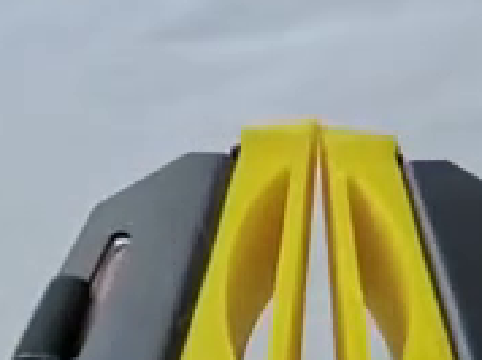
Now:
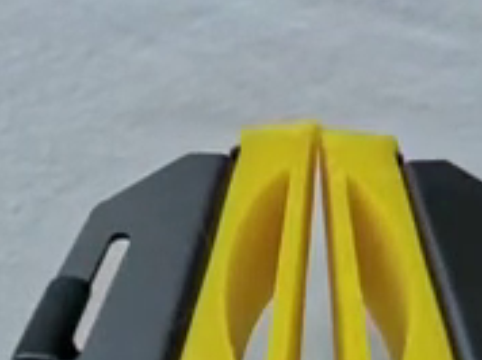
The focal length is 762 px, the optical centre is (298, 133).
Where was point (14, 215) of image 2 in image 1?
[74, 102]
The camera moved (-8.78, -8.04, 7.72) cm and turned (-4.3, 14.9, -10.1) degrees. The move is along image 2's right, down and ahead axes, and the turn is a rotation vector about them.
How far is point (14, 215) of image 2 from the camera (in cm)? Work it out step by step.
In image 1: (74, 102)
Lens distortion: too large to triangulate
Depth by eye ≈ 20.0 cm
